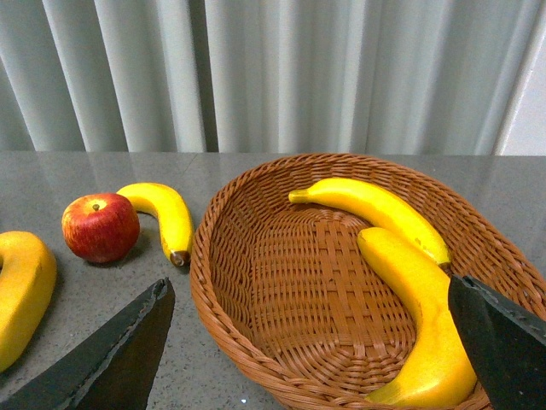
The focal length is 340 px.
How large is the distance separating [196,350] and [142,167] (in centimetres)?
40.2

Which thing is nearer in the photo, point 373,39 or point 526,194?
point 526,194

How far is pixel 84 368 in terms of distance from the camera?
0.064 metres

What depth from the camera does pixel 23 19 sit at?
56.4 cm

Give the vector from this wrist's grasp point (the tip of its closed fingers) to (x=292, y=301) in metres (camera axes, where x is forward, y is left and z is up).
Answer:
(0.192, -0.008, -0.057)

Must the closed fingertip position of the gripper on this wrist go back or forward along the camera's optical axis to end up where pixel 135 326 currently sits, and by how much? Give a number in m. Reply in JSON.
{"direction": "back", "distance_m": 0.024}

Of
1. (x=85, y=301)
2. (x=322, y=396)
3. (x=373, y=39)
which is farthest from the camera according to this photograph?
(x=373, y=39)

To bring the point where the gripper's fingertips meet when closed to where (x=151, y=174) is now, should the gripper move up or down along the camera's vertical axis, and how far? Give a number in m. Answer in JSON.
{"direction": "up", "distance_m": 0.079}

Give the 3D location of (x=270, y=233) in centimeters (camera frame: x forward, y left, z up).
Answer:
(38.1, 0.4, -2.7)

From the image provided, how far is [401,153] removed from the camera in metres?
0.657

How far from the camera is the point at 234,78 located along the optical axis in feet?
1.939

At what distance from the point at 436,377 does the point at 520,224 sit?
32.5 centimetres

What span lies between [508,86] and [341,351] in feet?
1.878

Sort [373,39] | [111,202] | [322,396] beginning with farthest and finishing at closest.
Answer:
[373,39] → [111,202] → [322,396]

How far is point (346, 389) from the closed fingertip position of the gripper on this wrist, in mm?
162

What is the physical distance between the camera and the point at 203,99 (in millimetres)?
611

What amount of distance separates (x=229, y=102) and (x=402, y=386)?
53.0 cm

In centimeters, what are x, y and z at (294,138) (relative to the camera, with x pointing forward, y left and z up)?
(63.9, -4.0, 13.2)

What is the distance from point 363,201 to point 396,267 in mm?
115

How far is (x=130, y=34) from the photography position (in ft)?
1.839

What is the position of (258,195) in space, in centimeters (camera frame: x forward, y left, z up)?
(40.0, 1.8, 1.6)

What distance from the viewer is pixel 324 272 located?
1.063ft

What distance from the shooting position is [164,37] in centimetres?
56.1

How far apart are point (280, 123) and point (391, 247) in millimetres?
382

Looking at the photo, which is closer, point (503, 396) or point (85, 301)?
point (503, 396)

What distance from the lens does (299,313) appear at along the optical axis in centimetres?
28.0

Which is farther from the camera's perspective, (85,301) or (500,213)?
(500,213)
